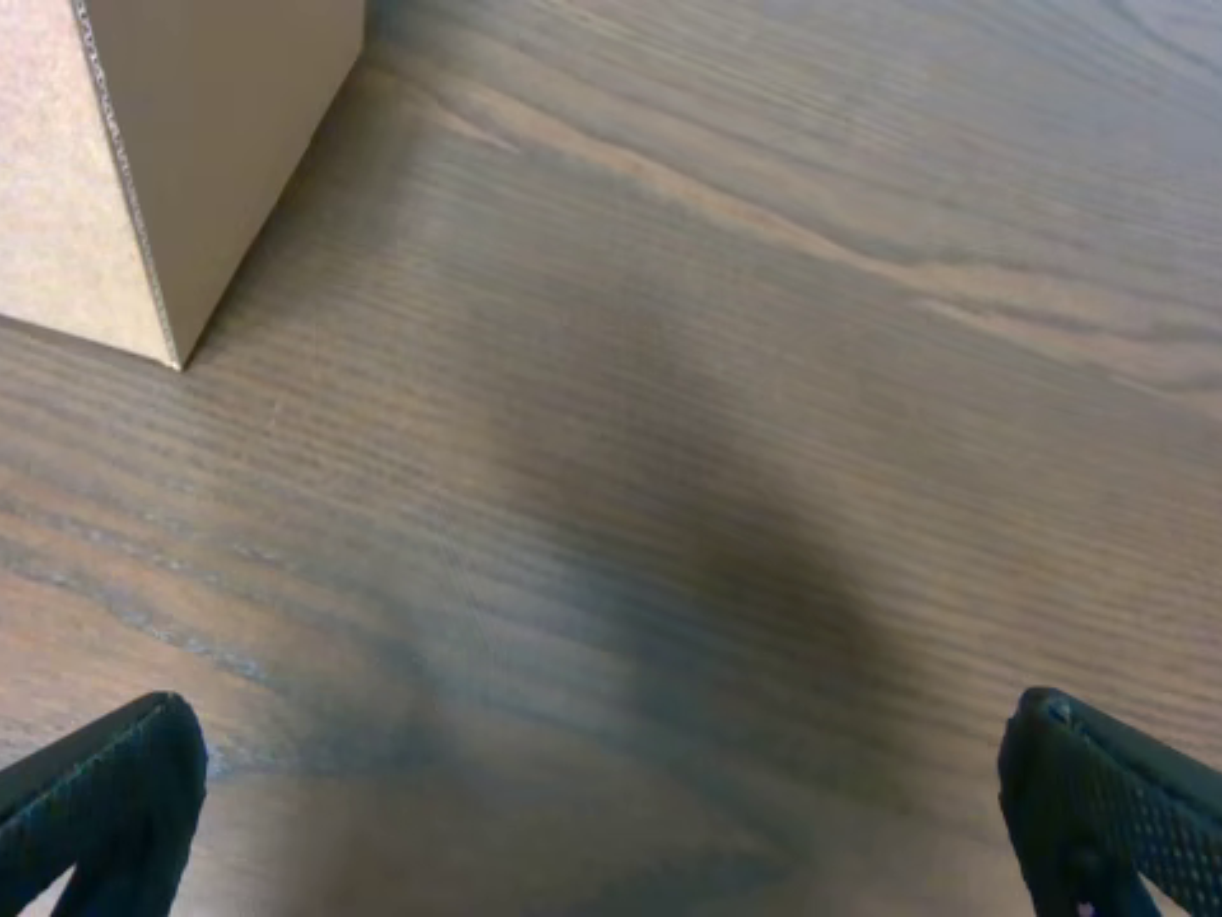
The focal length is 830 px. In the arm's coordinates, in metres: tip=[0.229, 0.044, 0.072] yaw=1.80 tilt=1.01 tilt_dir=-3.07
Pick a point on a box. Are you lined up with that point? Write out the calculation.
Box: pixel (44, 143)
Where the gripper would land if it went straight down: (489, 846)
Offset right in the picture ≈ -0.094 m
Offset up in the picture ≈ 0.098 m
Picture right, in the arm's axes = (cos(yaw), sin(yaw)) = (cos(1.80), sin(1.80)) = (-0.227, 0.974)
Picture up, in the arm's axes = (-sin(yaw), cos(yaw)) = (-0.974, -0.227)
Move = offset right × picture right + offset up × picture up = -0.094 × (-0.227, 0.974) + 0.098 × (-0.974, -0.227) = (-0.074, -0.114) m
New position = tip + move = (0.229, 0.044) + (-0.074, -0.114) = (0.155, -0.070) m
Length of the move = √((-0.074)² + (-0.114)²) = 0.136 m
Lined up (within 0.02 m)? 0.136 ≥ 0.02, so no
